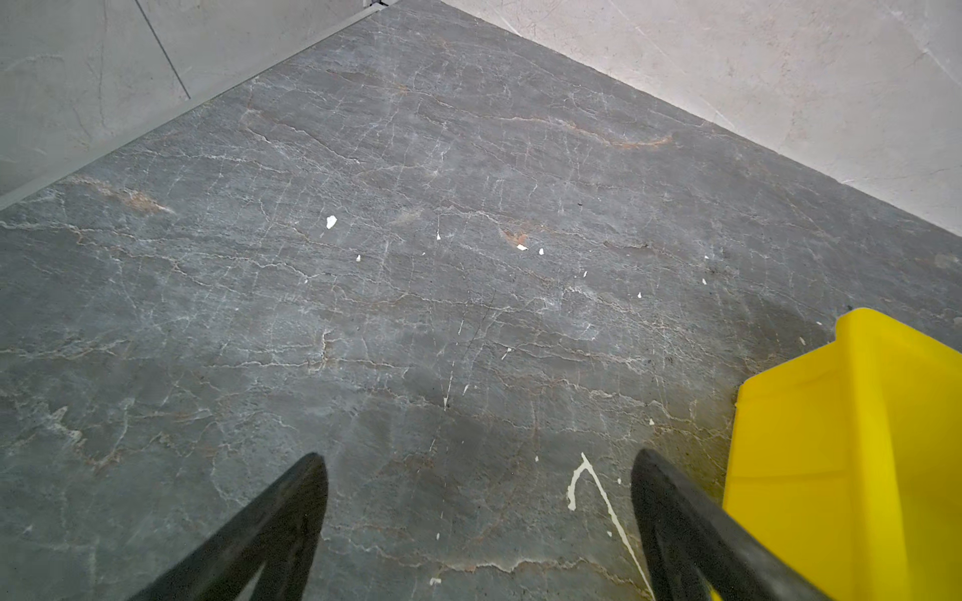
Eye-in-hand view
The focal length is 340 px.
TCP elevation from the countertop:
7.6 centimeters
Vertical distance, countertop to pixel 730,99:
2.1 centimeters
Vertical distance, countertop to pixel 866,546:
7.6 centimeters
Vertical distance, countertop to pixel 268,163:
0.0 centimeters
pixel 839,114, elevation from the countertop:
4.4 centimeters
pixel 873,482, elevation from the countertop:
7.6 centimeters
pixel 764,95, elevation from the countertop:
3.4 centimeters
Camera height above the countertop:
18.2 centimeters
